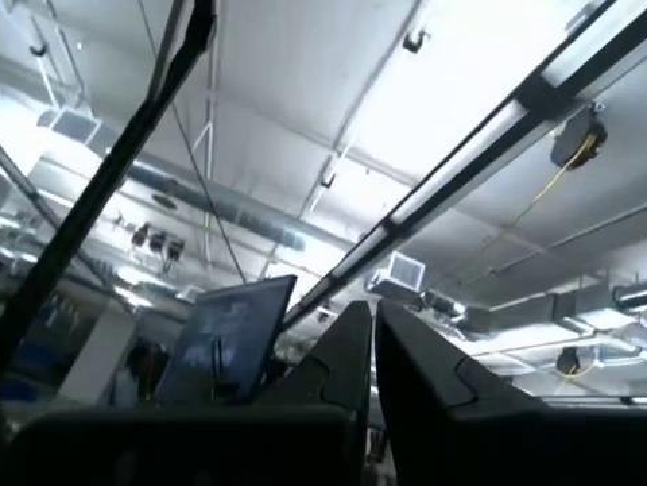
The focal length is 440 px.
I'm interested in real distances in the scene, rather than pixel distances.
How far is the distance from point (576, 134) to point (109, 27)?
92.38 inches

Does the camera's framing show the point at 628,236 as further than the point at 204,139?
No

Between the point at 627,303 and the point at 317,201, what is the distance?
6.192ft

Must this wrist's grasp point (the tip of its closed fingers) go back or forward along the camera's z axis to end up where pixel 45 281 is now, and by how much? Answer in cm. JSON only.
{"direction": "forward", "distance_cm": 46.7}

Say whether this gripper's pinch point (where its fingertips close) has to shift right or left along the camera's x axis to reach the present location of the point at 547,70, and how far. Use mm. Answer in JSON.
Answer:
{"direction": "right", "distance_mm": 333}

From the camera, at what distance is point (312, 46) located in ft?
6.107

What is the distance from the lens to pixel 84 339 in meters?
3.229

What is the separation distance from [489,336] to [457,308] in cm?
32.1

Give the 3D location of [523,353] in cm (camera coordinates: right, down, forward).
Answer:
(156.8, 86.1, 340.9)

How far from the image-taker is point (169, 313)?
3.646 metres

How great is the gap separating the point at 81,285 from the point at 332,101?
8.508 feet

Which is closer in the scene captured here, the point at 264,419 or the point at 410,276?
the point at 264,419

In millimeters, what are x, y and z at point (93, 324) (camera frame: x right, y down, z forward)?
(-1722, 611, 3324)

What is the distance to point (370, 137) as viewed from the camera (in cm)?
218.5

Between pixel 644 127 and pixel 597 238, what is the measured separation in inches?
29.48

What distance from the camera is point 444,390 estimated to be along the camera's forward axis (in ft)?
0.214

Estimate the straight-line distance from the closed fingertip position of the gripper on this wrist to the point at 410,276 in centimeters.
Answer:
303.3

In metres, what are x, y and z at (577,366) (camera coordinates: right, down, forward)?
(1.854, 0.900, 3.156)

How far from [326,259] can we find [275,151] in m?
1.034

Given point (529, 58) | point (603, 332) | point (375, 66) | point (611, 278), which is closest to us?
point (529, 58)

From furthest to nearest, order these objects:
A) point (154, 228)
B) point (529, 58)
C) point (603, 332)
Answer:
point (154, 228) > point (603, 332) > point (529, 58)

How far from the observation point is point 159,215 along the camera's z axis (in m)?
3.617

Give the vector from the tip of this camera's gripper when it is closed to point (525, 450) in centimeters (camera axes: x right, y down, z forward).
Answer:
(0.5, 0.0, -6.9)

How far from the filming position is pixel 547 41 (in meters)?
1.492

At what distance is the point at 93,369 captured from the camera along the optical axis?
10.214 ft

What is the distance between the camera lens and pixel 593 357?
121.59 inches
